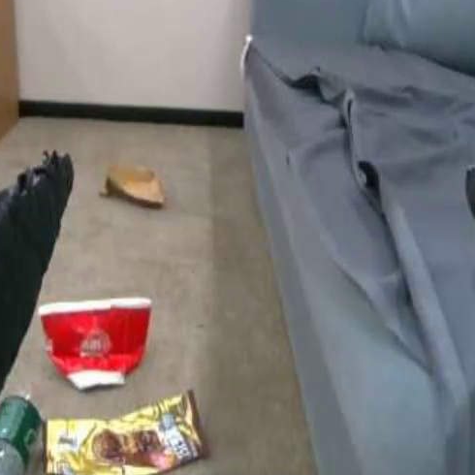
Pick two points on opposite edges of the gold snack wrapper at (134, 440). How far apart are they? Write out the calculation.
True size ≈ 20.6 cm
Edges: (47, 458), (201, 427)
Size in the image = √((201 − 47)² + (458 − 427)²) = 157 px
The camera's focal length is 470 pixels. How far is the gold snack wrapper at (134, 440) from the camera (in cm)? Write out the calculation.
Distance = focal length × true size ÷ size in the image = 470 × 20.6 ÷ 157 = 61.7 cm
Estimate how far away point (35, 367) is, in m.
0.75
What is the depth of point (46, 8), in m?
1.65
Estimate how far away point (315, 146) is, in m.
0.60
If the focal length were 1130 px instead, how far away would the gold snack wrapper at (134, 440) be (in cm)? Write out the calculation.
Distance = focal length × true size ÷ size in the image = 1130 × 20.6 ÷ 157 = 148.3 cm
